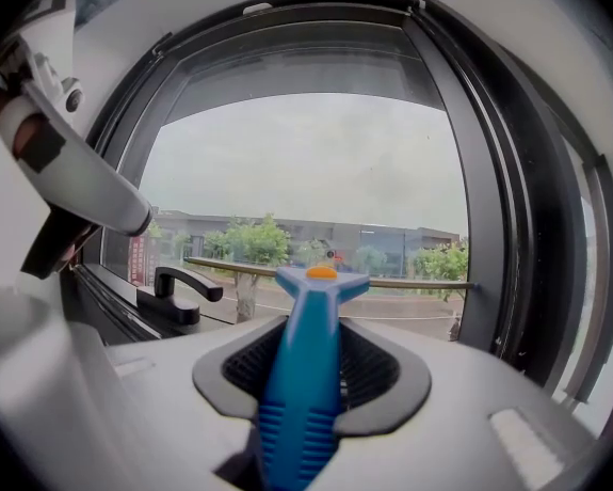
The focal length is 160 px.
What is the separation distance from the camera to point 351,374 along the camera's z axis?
78 mm

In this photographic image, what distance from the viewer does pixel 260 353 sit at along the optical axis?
0.233 ft

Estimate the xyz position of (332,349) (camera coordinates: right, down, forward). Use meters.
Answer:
(0.013, 0.054, 0.075)

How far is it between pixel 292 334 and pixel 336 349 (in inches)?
0.97

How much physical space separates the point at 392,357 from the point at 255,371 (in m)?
0.066

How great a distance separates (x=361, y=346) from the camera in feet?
0.235

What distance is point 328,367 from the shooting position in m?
0.068

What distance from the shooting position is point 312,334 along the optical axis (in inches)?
3.12

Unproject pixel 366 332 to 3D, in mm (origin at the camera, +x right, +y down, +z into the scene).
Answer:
(31, 45, 75)

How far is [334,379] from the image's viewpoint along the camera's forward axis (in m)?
0.064

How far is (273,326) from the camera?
8.5 cm

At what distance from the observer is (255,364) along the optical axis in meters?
0.068

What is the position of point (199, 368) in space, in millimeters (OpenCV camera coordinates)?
(-38, 44, 44)

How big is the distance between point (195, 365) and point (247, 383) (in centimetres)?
3.1

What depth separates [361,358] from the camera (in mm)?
71
